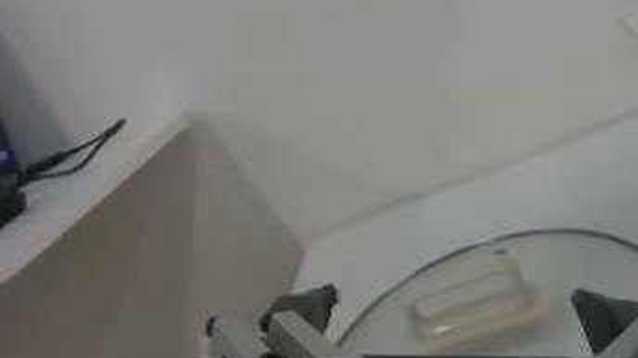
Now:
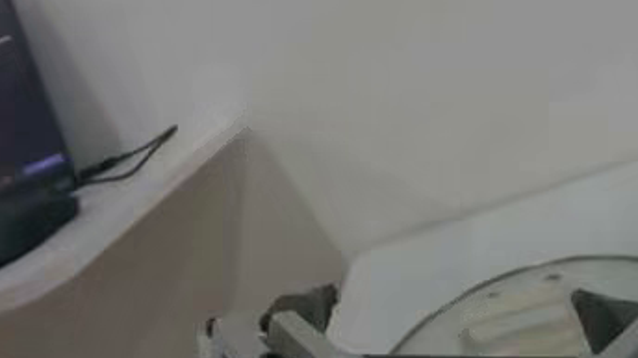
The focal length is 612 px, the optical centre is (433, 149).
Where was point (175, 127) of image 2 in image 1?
[122, 120]
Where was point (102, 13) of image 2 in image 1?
[42, 7]
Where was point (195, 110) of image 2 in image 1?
[139, 103]
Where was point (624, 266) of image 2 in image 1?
[566, 239]
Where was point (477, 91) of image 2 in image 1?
[425, 76]
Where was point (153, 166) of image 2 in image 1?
[101, 159]
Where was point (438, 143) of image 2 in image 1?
[389, 128]
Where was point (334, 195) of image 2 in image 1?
[288, 183]
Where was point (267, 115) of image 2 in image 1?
[217, 106]
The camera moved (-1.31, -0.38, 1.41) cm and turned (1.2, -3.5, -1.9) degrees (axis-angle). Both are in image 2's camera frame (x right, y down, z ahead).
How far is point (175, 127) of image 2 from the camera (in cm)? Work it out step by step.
In image 1: (122, 120)
Lens distortion: small
Corrected for the turn = (122, 120) rotated by (-1.2, 3.5, 1.9) degrees = (169, 124)
Parallax in x = 169 - 175 = -6 px, too small to triangulate
Depth by eye ≈ 71.2 cm
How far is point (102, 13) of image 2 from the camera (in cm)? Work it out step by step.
In image 1: (42, 7)
Lens distortion: small
Corrected for the turn = (42, 7) rotated by (-1.2, 3.5, 1.9) degrees = (99, 13)
Parallax in x = 99 - 102 = -3 px, too small to triangulate
Depth by eye ≈ 67.6 cm
